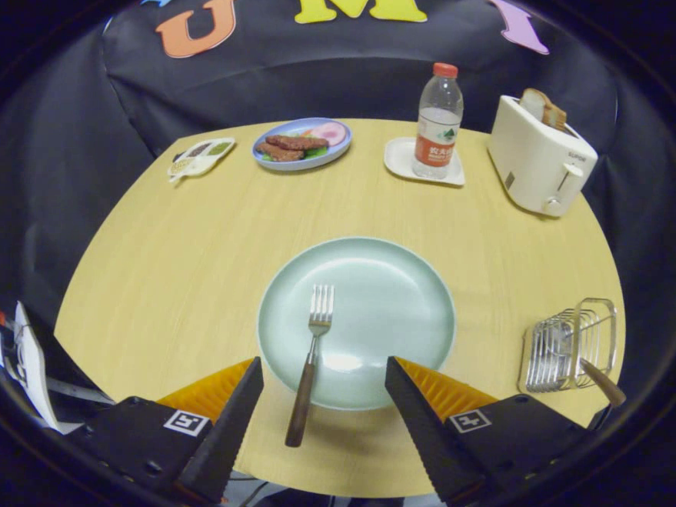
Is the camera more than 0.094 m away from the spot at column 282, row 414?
yep

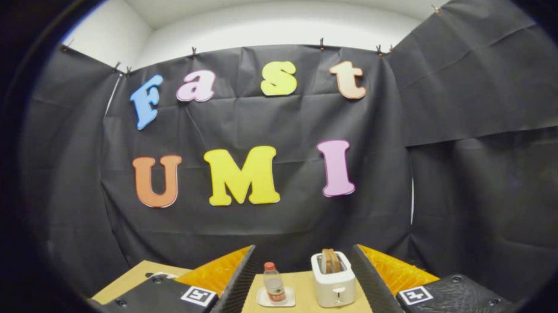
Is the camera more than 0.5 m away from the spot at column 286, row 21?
yep

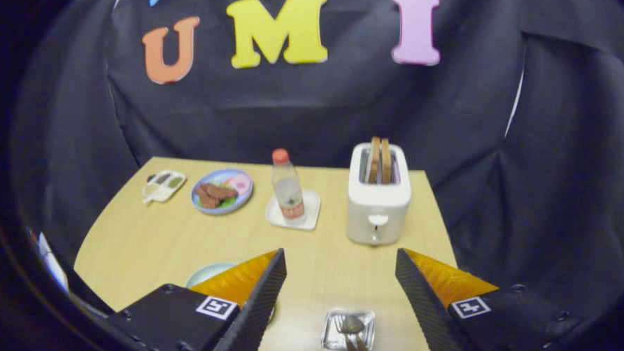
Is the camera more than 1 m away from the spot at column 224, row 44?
nope

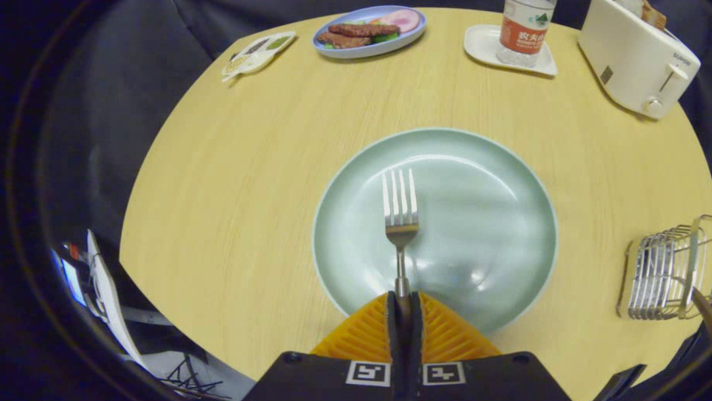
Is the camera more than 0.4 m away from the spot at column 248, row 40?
yep

